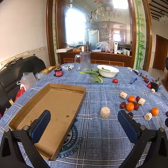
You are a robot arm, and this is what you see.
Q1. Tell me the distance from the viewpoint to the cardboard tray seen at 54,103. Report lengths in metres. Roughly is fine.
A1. 0.31 m

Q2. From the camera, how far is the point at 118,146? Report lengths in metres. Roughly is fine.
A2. 0.15 m

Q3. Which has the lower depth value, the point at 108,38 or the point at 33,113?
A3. the point at 33,113

